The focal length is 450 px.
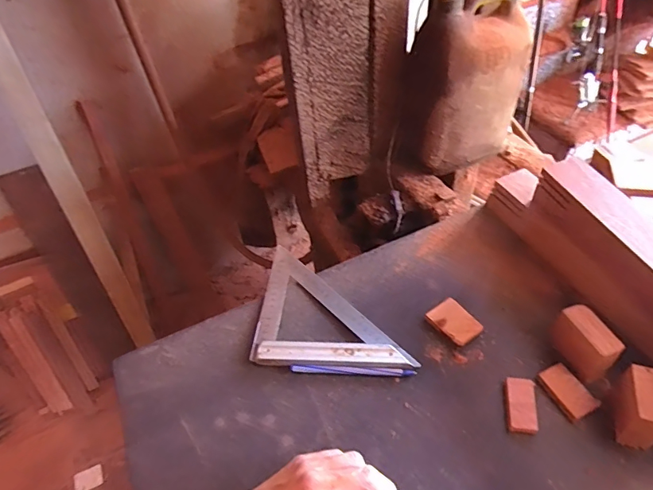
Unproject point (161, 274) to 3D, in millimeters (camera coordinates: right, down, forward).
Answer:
(-543, 98, 1516)

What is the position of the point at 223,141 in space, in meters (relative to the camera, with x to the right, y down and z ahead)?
(-0.299, -0.302, 1.331)

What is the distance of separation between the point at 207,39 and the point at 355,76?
2.165 feet

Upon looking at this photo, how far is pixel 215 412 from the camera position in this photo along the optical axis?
0.491 metres

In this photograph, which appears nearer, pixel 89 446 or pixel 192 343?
pixel 192 343

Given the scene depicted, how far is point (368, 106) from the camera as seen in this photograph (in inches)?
29.82

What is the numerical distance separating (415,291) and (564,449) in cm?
23.4

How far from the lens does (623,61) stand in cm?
154.2

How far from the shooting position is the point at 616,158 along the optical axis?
66.9 cm

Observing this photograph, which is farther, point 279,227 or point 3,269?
point 279,227

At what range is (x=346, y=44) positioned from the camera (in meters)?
0.672

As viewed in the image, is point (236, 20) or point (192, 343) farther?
point (236, 20)

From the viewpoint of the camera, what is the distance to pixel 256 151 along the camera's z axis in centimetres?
122.3

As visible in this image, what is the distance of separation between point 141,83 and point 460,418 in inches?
41.89

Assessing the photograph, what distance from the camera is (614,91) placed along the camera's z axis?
4.722 ft

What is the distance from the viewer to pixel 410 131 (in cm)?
88.2

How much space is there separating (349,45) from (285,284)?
1.207 ft

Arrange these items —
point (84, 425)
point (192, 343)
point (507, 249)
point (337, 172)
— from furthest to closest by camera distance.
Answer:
point (84, 425) > point (337, 172) > point (507, 249) > point (192, 343)

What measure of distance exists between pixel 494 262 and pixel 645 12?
6.072 ft

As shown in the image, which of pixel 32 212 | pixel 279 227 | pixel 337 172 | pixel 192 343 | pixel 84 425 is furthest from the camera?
pixel 279 227

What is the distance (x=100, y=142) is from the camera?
1.220 meters

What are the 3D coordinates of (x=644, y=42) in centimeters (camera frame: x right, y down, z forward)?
(132.5, -84.3, 183.3)

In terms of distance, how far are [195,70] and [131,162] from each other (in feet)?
0.971
